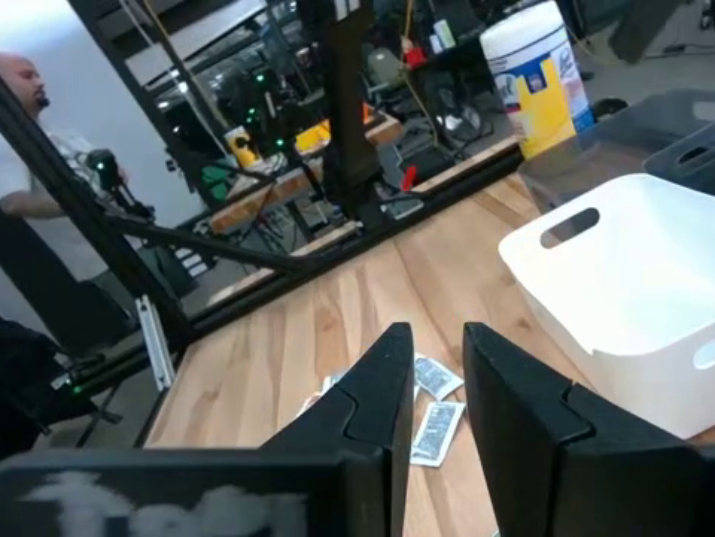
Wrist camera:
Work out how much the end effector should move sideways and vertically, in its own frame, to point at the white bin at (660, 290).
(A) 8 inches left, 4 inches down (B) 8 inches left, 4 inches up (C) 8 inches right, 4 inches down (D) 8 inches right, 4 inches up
C
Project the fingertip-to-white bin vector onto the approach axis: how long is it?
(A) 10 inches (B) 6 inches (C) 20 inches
A
